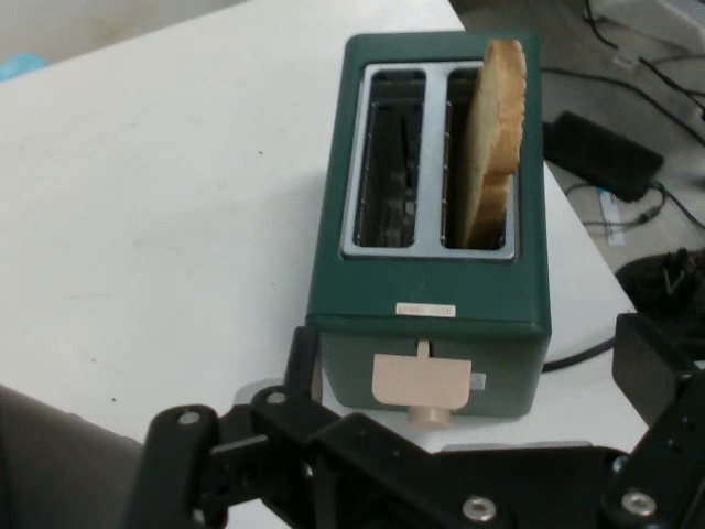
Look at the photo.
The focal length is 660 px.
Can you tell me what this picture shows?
A two-slot toaster with a slice of bread in one slot stands on a white table, with black gripper parts in the foreground and cables on the floor behind.
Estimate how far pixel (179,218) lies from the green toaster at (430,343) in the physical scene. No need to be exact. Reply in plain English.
The Euclidean distance from the green toaster at (430,343) to pixel (179,218) measures 32 centimetres.
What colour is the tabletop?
The tabletop is white.
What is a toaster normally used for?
It is used to brown slices of bread with heat.
